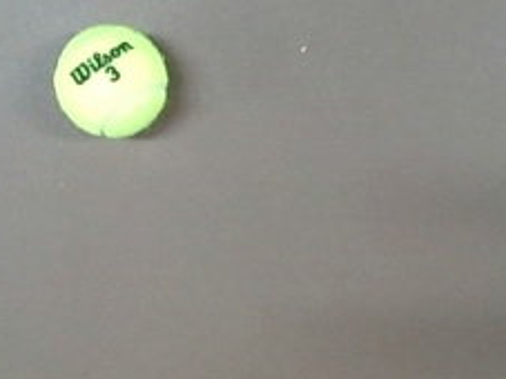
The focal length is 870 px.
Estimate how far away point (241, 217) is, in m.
0.584
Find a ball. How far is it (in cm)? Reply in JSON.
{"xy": [110, 79], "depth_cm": 50.9}
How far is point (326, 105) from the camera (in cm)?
57.0
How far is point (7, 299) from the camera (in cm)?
59.7
